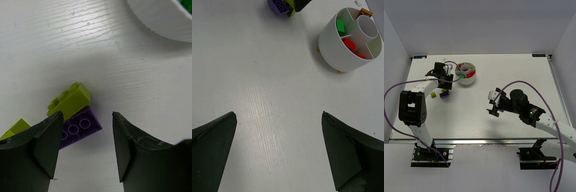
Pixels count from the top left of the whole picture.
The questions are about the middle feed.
| the orange lego at pixel x=364, y=14 range from camera | 408 millimetres. |
| sensor-to-spot at pixel x=362, y=180 distance | 73 millimetres. |
| estimated depth of the spot at pixel x=307, y=151 | 354 millimetres. |
| estimated depth of the spot at pixel x=298, y=107 | 376 millimetres. |
| direct distance the spot at pixel x=350, y=97–the orange lego at pixel x=364, y=14 | 219 millimetres. |
| the spot at pixel x=345, y=113 / the spot at pixel x=298, y=107 distance | 140 millimetres. |
| the spot at pixel x=307, y=151 distance from the spot at pixel x=300, y=129 | 52 millimetres. |
| the spot at pixel x=300, y=129 camera range | 362 millimetres. |
